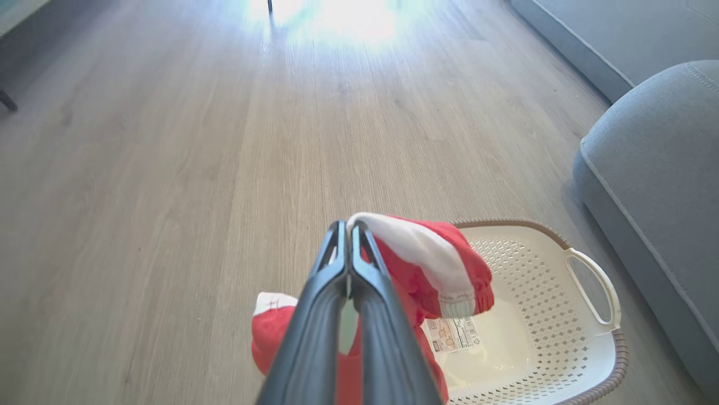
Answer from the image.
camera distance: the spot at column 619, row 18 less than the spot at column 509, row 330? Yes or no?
no
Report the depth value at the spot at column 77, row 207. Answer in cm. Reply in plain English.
Roughly 52.8 centimetres.
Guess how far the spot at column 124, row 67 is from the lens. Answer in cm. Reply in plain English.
79.9 centimetres, roughly.
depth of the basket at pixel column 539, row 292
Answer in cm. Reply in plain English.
The basket at pixel column 539, row 292 sits about 43.4 centimetres away.
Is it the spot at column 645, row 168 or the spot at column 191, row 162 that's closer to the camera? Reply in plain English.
The spot at column 645, row 168, by the look of it.
